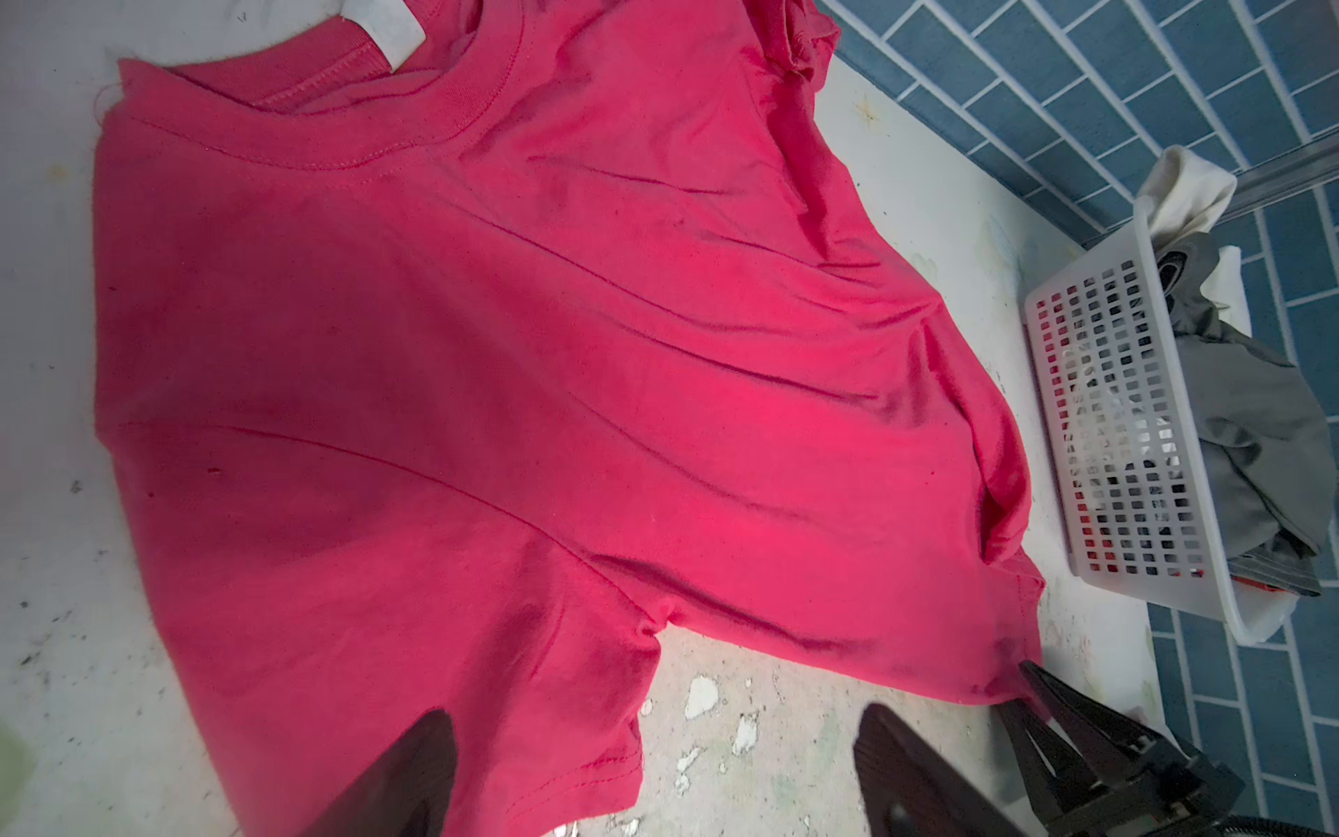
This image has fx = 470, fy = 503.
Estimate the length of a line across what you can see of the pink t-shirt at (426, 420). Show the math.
Physical size ≈ 45.8 cm
Edge pixels: (125, 508), (921, 277)
Apparent size = sqrt((921 - 125)^2 + (508 - 277)^2) = 829 px
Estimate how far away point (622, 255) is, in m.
0.249
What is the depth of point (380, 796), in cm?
7.0
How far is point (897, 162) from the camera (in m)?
0.416
